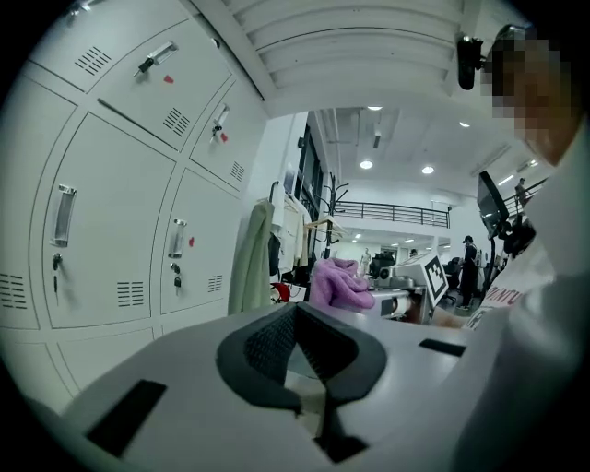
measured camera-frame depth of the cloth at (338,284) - 13.1 centimeters.
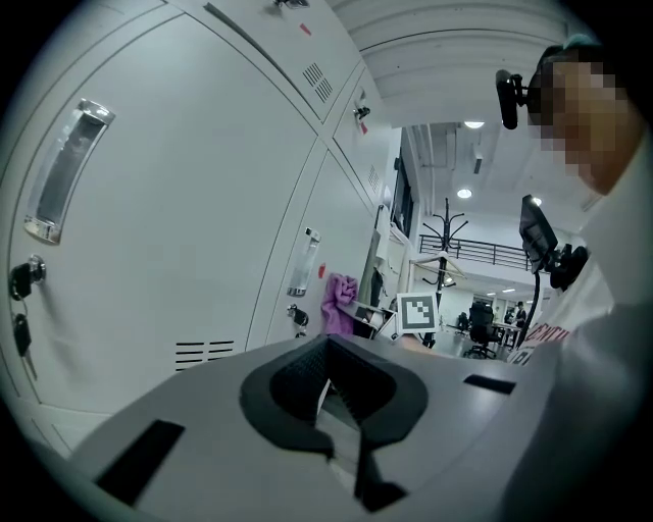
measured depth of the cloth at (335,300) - 31.3 centimeters.
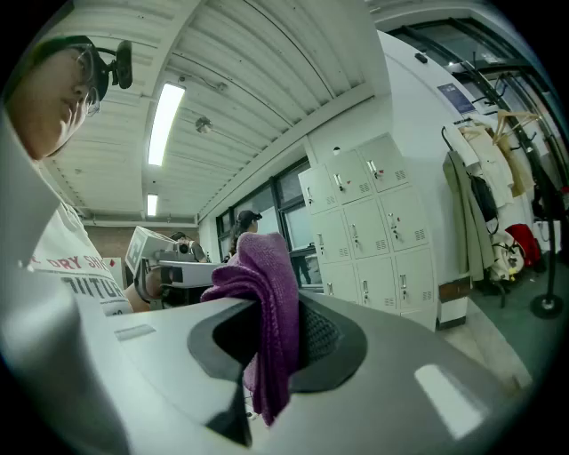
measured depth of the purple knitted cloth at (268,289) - 8.3 centimeters.
